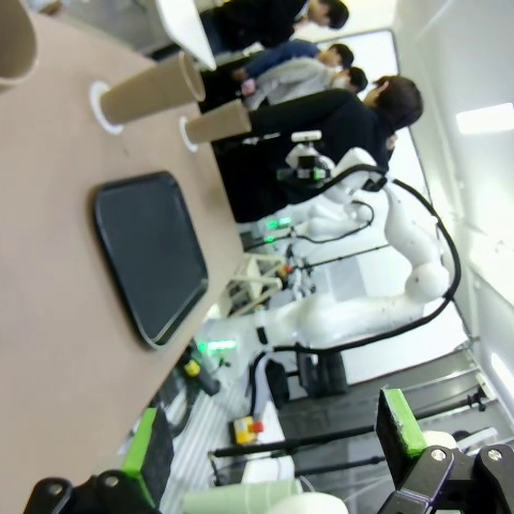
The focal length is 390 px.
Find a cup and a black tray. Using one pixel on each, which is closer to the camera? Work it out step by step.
Cup: at (171, 85), depth ~ 55.1 cm
Black tray: at (146, 230), depth ~ 64.4 cm
Compare the depths: 55.1 < 64.4
Closer to the camera: cup
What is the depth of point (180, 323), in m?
0.668
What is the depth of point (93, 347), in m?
0.444
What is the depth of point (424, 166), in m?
4.067
